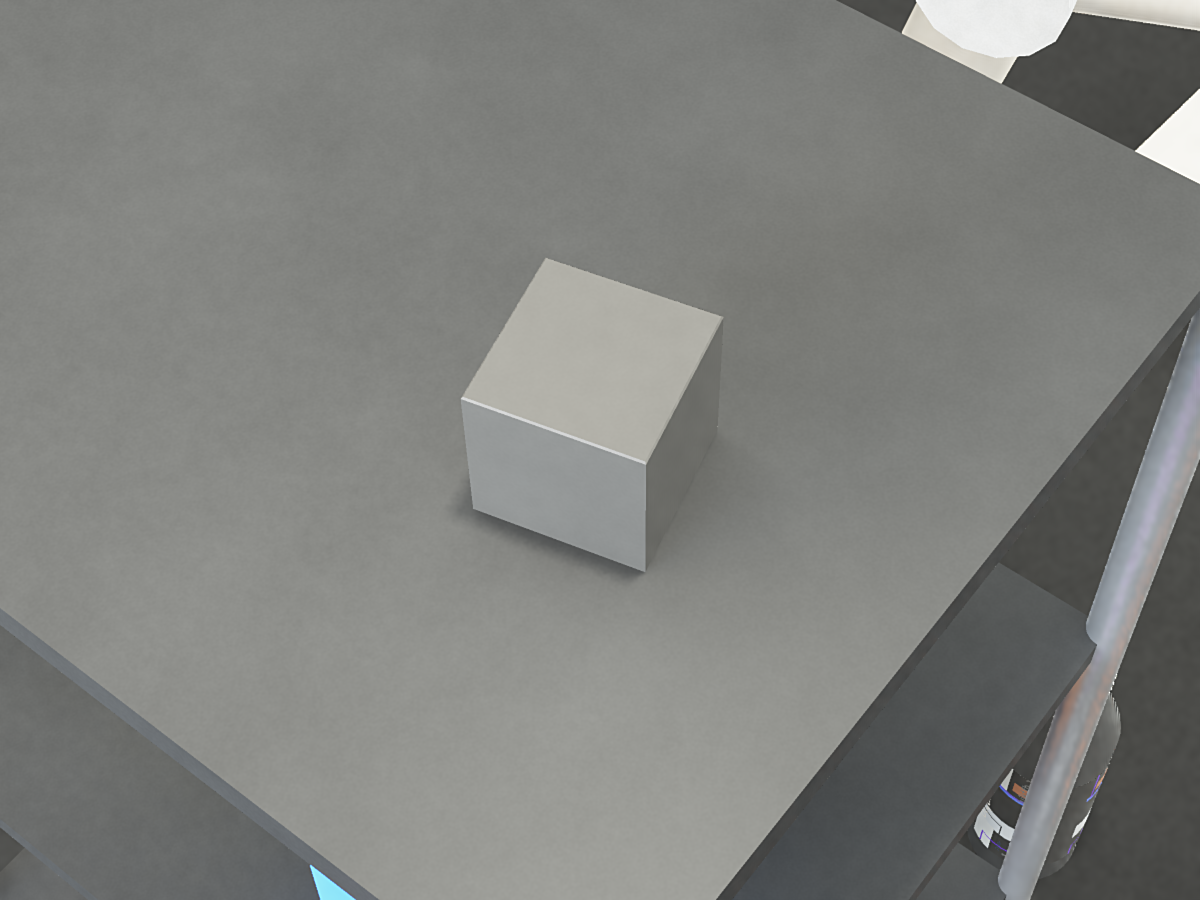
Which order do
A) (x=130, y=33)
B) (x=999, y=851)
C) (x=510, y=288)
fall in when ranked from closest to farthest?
(x=510, y=288) → (x=130, y=33) → (x=999, y=851)

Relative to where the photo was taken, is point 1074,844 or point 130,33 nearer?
point 130,33

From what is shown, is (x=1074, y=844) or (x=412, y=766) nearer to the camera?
(x=412, y=766)

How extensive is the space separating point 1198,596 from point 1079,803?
0.189m

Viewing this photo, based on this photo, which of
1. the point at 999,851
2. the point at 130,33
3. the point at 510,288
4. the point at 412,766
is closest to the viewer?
the point at 412,766

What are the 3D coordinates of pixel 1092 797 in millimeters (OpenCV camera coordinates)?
(212, 150, 895)

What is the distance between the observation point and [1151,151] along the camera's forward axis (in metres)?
1.087

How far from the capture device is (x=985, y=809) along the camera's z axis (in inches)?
36.33

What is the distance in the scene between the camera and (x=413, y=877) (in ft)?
1.207

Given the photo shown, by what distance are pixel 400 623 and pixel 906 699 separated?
231 mm

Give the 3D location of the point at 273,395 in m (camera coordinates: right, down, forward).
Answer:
(-0.068, -0.011, 0.430)

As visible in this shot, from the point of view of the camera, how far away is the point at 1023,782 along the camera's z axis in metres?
0.877

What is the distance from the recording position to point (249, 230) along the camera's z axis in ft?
1.497

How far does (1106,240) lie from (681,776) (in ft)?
0.522

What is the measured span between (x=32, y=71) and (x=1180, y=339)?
2.566 ft

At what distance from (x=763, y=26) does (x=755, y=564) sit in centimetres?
15.0

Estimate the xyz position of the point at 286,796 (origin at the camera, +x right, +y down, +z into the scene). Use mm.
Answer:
(-57, 63, 377)

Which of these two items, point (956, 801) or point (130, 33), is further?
point (956, 801)

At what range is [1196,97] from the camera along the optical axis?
3.638 feet

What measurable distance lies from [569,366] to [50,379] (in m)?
0.118

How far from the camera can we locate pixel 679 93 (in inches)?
18.84

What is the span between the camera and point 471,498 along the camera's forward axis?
0.414m

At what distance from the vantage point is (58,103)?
47.9 cm
